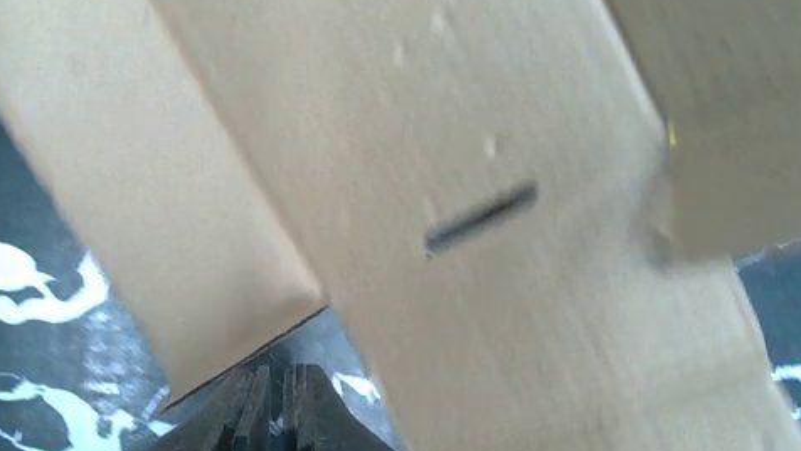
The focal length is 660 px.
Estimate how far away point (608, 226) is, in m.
0.151
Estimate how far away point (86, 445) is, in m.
0.180
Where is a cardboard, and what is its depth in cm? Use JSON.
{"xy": [409, 59], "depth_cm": 15.2}
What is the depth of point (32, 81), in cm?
17.0
